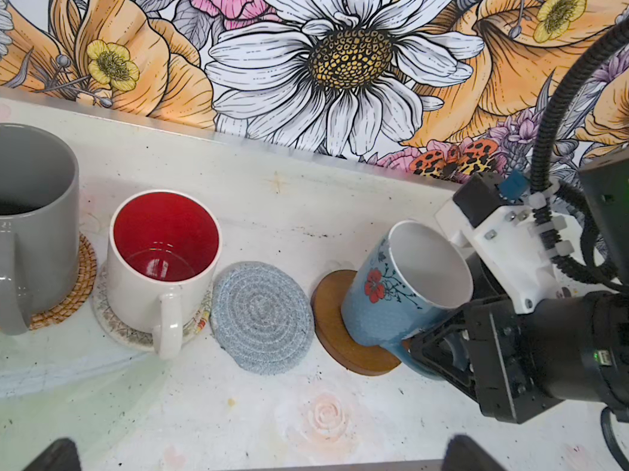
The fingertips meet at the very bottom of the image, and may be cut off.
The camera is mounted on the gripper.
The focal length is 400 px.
> Advance the TCP 30cm along its approach direction: would it remain short of the blue mug at (387, 304)?
no
> left/right distance from the fingertips to the cream crochet coaster at (121, 331)
Use a full sentence.
The lateral shift required before the jaws line up with the cream crochet coaster at (121, 331) is 11.3cm to the left.
> Advance the TCP 30cm along its approach direction: would it remain short of the rattan coaster at (64, 310)?
no
> Report fingertip-to-grey-blue crochet coaster at (262, 316) range. Use a full sentence.
The grey-blue crochet coaster at (262, 316) lies roughly 29.1cm from the fingertips.
> Would the hand remain short of the brown disc coaster at (363, 356) following a 12cm forward move along its axis?
yes
> Find the left/right offset of the brown disc coaster at (363, 356) relative to the tips of the gripper. Use a full sentence.
To line the gripper up with the brown disc coaster at (363, 356), it needs to move 9.9cm to the right.
> you're the gripper. is the red-inside white mug at (163, 259) less than 60cm from your fingertips?
yes
